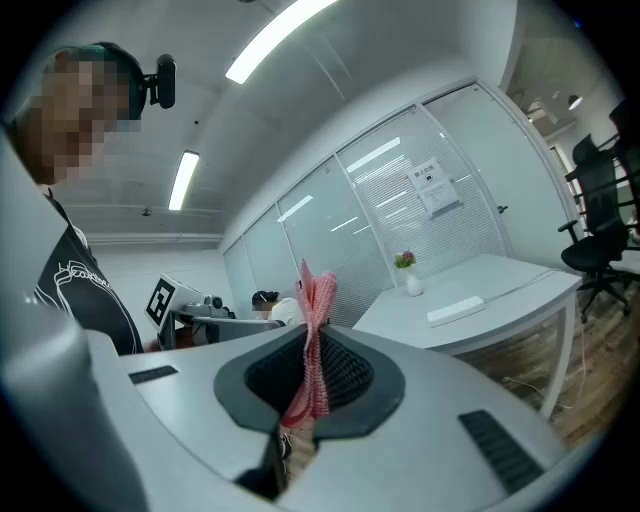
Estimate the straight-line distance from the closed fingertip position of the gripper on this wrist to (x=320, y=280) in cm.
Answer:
3.3

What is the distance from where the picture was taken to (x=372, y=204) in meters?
1.511

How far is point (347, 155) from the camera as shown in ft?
5.349

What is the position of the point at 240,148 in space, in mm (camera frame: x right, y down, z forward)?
(-1493, -2046, 2476)

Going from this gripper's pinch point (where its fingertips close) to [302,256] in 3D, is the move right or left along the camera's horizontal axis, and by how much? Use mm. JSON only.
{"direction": "left", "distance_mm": 179}

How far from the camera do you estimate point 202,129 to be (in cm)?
177.0

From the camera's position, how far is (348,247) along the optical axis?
169.7cm

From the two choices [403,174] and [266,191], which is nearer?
[403,174]

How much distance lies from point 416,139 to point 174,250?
16.387 ft

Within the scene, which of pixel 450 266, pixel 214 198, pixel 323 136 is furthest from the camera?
pixel 214 198

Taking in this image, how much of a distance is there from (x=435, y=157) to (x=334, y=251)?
149.0 centimetres

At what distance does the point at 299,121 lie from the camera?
2.036m

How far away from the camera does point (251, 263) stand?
2846mm

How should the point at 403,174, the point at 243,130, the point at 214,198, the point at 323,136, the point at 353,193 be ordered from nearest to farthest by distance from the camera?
the point at 403,174
the point at 353,193
the point at 323,136
the point at 243,130
the point at 214,198

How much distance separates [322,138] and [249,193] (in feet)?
5.938

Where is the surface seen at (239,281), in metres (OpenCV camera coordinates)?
(-1.733, 0.682, 3.189)

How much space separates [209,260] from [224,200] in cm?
162.9

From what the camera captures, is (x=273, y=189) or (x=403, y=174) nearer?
(x=403, y=174)

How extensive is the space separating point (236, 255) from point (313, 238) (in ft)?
7.187

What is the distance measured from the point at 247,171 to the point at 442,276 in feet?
12.016

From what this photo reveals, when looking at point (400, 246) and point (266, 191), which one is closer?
point (400, 246)

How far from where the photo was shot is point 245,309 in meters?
3.114

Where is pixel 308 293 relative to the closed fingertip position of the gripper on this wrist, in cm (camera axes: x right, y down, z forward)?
(0.2, -2.2, 0.2)

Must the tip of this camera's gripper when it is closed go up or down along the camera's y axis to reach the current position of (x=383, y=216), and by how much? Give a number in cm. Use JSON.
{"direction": "up", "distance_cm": 41.3}

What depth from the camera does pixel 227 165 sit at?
2.706 metres

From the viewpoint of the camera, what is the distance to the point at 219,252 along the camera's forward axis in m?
3.732

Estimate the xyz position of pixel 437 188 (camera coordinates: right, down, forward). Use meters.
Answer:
(1.135, -0.589, 1.126)
